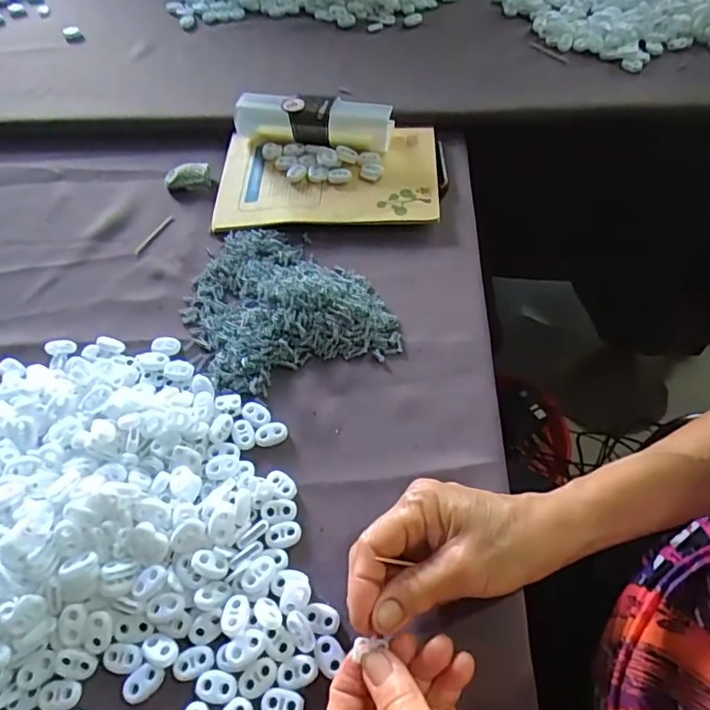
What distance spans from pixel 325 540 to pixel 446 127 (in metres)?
0.426

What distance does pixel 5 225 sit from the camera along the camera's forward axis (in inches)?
21.77

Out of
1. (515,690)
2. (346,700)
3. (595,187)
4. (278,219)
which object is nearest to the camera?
(346,700)

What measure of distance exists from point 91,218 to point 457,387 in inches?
15.44

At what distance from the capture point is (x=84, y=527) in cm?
34.1

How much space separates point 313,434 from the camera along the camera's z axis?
394 mm

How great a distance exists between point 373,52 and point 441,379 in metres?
0.457

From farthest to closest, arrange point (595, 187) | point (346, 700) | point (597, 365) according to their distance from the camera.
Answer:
point (597, 365) → point (595, 187) → point (346, 700)

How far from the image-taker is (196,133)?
59.0 centimetres

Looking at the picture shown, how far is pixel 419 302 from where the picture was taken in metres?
0.460

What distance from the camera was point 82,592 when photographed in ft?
1.077

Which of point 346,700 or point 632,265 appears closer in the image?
point 346,700

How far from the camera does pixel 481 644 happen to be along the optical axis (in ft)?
1.011

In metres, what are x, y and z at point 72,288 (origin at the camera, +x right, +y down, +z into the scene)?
(-0.248, -0.058, 0.491)

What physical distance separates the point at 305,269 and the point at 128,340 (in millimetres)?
154

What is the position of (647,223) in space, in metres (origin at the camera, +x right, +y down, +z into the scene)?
(0.319, -0.144, 0.601)

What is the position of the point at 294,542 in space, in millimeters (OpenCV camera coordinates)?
(-37, 117, 348)

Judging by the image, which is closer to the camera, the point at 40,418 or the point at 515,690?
the point at 515,690

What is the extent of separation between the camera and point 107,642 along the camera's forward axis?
0.320 m

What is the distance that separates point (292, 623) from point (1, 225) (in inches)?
18.95

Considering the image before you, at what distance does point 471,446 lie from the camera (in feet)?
1.244

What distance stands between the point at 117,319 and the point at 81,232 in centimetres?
12.9

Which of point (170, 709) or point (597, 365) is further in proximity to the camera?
point (597, 365)
